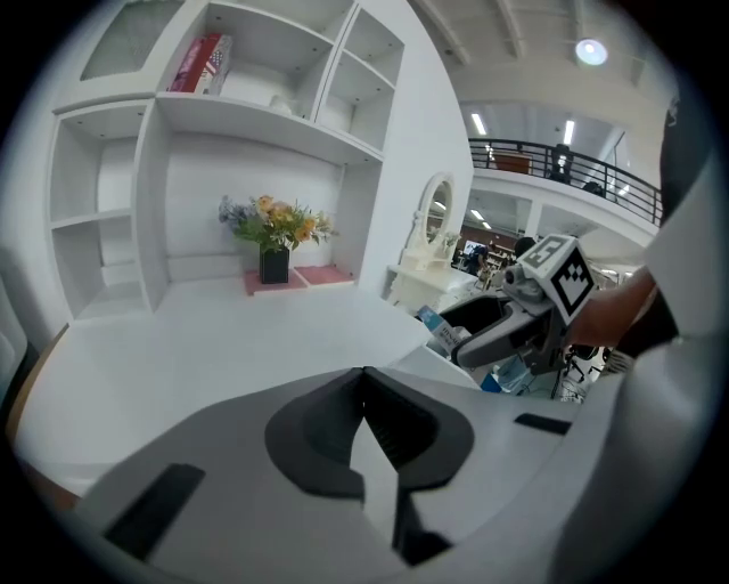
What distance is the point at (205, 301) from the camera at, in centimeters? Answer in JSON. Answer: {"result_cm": 38.1}
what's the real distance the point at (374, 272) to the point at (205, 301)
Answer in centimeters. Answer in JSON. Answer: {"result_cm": 94.9}
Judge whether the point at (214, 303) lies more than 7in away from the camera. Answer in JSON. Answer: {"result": true}
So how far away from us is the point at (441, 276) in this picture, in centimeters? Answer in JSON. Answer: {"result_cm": 127.3}
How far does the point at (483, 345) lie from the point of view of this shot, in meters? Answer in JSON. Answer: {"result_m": 0.142}
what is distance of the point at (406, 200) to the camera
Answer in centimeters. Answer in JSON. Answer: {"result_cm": 110.4}
